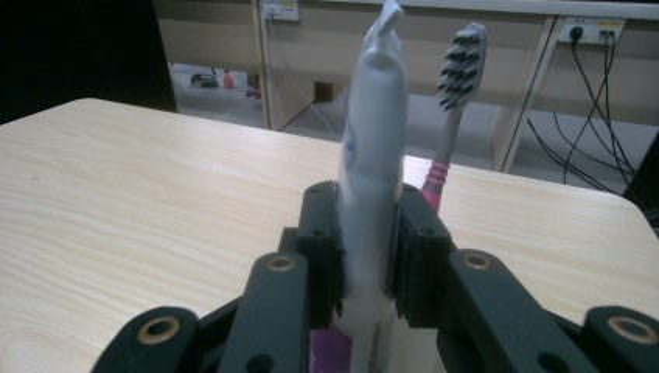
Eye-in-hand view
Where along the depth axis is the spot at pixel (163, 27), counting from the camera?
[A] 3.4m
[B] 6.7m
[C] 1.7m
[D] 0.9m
[C] 1.7m
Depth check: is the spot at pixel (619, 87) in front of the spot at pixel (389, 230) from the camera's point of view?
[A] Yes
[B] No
[B] No
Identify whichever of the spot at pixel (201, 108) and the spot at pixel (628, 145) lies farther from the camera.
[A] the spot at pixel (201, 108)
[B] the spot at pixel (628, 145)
[A] the spot at pixel (201, 108)
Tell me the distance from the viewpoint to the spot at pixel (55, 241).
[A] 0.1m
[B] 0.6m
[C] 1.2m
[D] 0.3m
[D] 0.3m
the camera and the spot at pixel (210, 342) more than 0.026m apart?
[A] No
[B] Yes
[B] Yes
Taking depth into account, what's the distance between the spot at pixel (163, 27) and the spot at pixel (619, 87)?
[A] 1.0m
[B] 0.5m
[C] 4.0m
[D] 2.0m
[D] 2.0m
